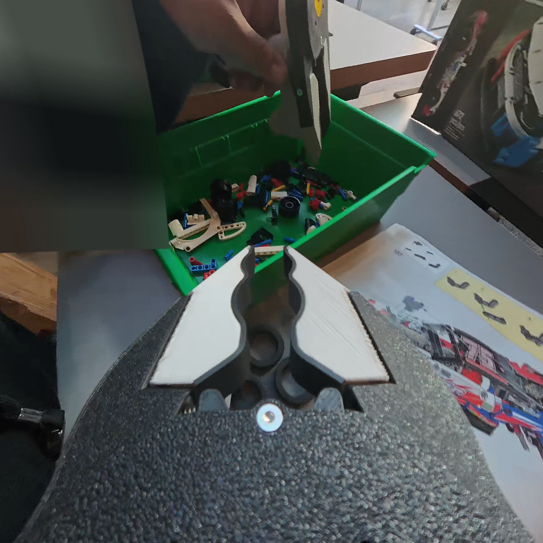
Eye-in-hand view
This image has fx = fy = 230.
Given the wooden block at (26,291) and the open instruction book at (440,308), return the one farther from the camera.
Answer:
The wooden block is further.
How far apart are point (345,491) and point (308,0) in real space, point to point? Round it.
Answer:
Approximately 27 cm.
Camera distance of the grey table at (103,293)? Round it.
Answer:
It's about 27 cm away.
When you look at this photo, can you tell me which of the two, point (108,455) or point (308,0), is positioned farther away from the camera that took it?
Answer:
That would be point (308,0).
